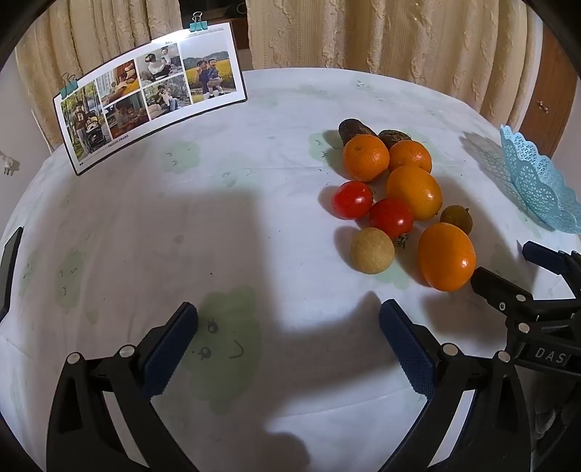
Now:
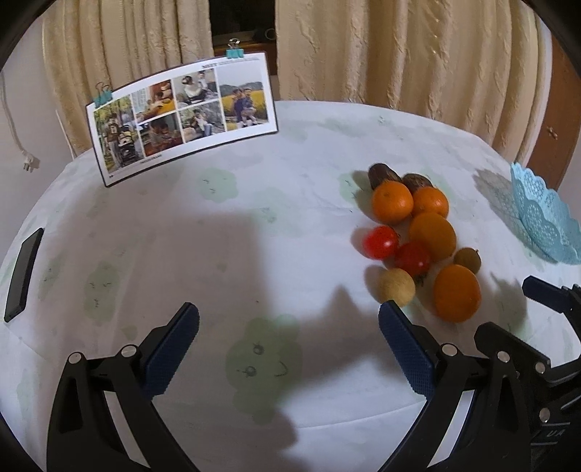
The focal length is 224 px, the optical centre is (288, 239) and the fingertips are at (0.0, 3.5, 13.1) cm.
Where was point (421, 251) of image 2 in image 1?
[401, 208]
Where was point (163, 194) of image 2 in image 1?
[128, 173]
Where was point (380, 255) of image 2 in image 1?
[352, 214]
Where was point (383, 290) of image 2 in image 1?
[355, 253]
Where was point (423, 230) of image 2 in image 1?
[403, 186]
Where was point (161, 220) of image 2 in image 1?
[124, 199]
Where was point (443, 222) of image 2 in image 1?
[426, 176]
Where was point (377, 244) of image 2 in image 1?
[348, 202]
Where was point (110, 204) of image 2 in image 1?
[80, 191]
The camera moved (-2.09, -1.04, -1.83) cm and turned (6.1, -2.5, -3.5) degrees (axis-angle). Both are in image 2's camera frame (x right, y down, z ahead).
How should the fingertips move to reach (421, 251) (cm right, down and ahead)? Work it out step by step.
In image 1: (401, 208)
Lens distortion: too large to triangulate
Depth by eye ≈ 14.3 cm
Right of the camera ≈ 9.8 cm
Down from the camera ≈ 0.9 cm
From the fingertips = (right, down, depth) − fingertips = (9.8, 0.9, 14.3) − (0.0, 3.5, 13.1) = (9.8, -2.6, 1.2) cm
Between the fingers? no
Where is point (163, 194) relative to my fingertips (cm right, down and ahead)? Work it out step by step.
In image 1: (128, 173)
Lens distortion: too large to triangulate
Depth by eye ≈ 23.3 cm
Right of the camera ≈ -14.9 cm
Down from the camera ≈ -5.4 cm
From the fingertips = (right, down, depth) − fingertips = (-14.9, -5.4, 23.3) − (0.0, 3.5, 13.1) = (-14.9, -8.9, 10.2) cm
Between the fingers? no
